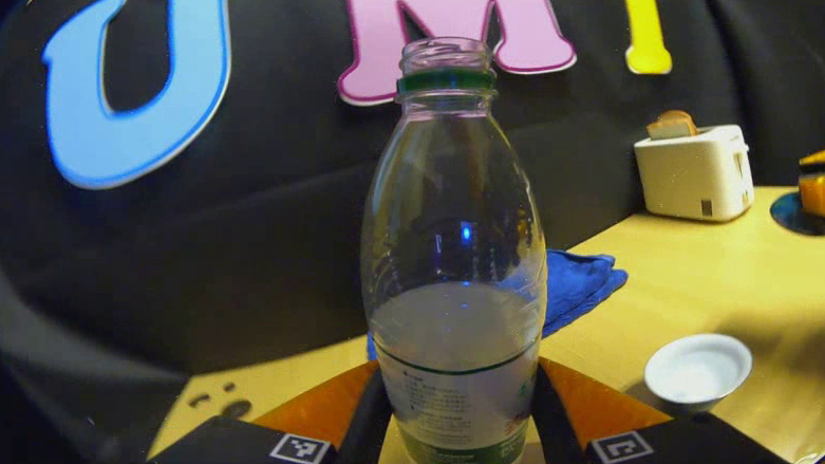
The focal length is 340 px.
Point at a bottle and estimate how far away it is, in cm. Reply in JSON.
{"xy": [453, 243], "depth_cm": 8.9}
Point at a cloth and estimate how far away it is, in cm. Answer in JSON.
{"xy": [584, 277], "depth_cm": 41.0}
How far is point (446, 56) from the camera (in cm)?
9.2
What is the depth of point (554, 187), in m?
0.519
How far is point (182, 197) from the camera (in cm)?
29.0
